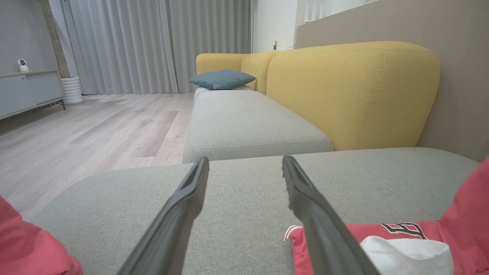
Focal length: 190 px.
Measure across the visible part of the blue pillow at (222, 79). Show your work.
Real span ≈ 60.4 cm
Opposite edges: (192, 83), (254, 76)
Span in pixels = √((254 - 192)² + (83 - 76)²) = 62 px
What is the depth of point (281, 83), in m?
1.295
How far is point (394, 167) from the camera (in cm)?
42.8
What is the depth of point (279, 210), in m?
0.297
